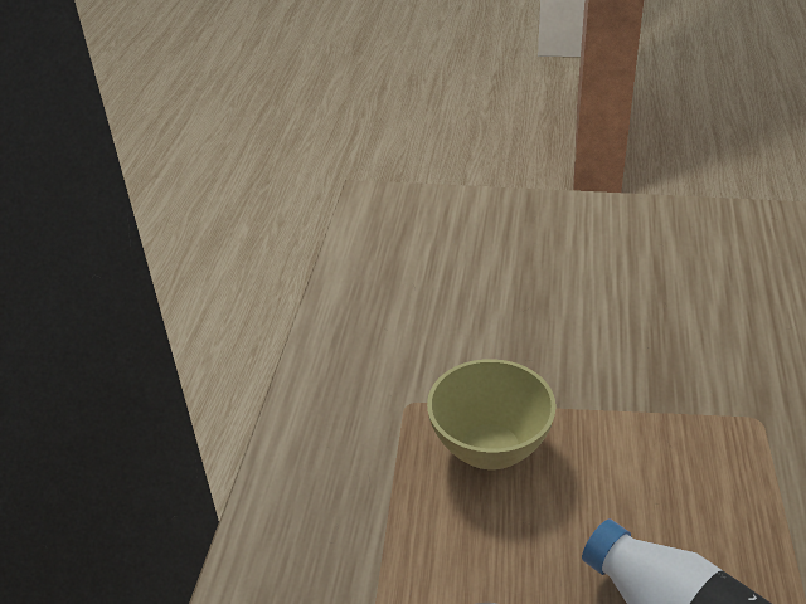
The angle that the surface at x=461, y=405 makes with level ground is 59°.
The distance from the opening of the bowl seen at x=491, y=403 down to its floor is 0.04 m.
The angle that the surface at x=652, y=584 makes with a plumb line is 47°.
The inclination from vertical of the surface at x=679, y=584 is 71°.
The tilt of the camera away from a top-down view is 50°.
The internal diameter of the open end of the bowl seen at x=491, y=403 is 0.08 m.
